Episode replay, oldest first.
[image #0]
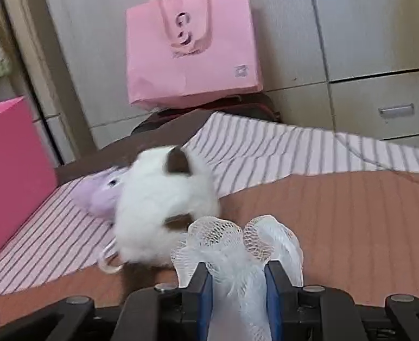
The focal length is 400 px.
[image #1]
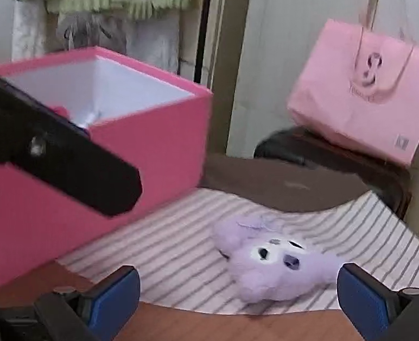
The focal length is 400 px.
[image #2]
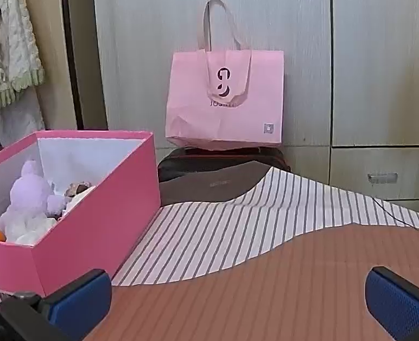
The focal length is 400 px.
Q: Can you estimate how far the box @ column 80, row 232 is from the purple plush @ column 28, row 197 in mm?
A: The purple plush @ column 28, row 197 and the box @ column 80, row 232 sit about 146 mm from each other.
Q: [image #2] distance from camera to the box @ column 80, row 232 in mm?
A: From where the picture was taken, the box @ column 80, row 232 is about 361 mm away.
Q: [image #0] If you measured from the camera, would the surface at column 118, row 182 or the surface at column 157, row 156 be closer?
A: Between the surface at column 118, row 182 and the surface at column 157, row 156, the lens is nearest to the surface at column 157, row 156.
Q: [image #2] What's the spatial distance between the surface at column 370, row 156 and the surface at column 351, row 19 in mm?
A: In the real scene, the surface at column 370, row 156 and the surface at column 351, row 19 are separated by 427 mm, point to point.
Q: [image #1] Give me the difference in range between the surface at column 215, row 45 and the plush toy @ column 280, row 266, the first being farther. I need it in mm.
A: Relative to the camera, the surface at column 215, row 45 is deeper than the plush toy @ column 280, row 266 by 1008 mm.
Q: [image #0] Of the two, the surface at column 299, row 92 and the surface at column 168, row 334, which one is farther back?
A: Of the surface at column 299, row 92 and the surface at column 168, row 334, the one with the larger depth is the surface at column 299, row 92.
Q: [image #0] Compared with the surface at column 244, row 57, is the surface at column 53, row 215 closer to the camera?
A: yes
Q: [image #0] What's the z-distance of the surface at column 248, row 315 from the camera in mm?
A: The distance between the lens and the surface at column 248, row 315 is 131 mm.
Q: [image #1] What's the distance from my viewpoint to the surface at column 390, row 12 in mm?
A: Looking through the camera, the surface at column 390, row 12 is about 841 mm away.
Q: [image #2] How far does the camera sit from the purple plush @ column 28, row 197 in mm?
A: From where the picture was taken, the purple plush @ column 28, row 197 is about 462 mm away.
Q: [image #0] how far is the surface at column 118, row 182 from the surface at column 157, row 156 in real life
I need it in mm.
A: The direct distance between the surface at column 157, row 156 and the surface at column 118, row 182 works out to 77 mm.
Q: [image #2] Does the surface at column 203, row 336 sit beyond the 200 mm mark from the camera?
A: yes
